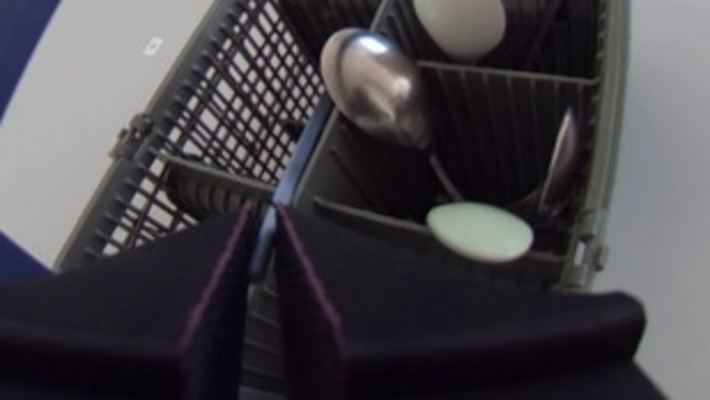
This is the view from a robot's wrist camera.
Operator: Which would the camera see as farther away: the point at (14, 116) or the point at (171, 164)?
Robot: the point at (14, 116)
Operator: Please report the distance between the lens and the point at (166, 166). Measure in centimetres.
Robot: 19 cm
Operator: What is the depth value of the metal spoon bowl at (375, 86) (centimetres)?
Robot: 17 cm
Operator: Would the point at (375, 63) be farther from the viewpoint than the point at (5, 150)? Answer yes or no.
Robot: no
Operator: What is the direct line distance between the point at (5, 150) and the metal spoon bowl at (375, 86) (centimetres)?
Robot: 41 cm
